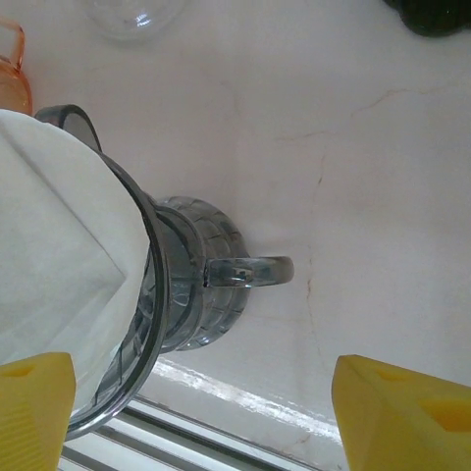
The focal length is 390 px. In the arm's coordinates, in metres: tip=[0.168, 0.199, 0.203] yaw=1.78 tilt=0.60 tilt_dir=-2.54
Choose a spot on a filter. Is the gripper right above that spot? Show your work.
Filter: at (14, 256)
Spot straight below the gripper: (269, 304)
Error right in the picture ≈ -0.069 m
Error up in the picture ≈ 0.029 m
Picture right, in the arm's axes = (cos(yaw), sin(yaw)) = (cos(1.78), sin(1.78)) = (-0.208, 0.978)
Picture up, in the arm's axes = (-sin(yaw), cos(yaw)) = (-0.978, -0.208)
Move = error right × picture right + error up × picture up = -0.069 × (-0.208, 0.978) + 0.029 × (-0.978, -0.208) = (-0.014, -0.074) m
New position = tip + move = (0.168, 0.199) + (-0.014, -0.074) = (0.154, 0.125) m
Length of the move = √((-0.014)² + (-0.074)²) = 0.075 m
Lined up (within 0.02 m)? 0.075 ≥ 0.02, so no
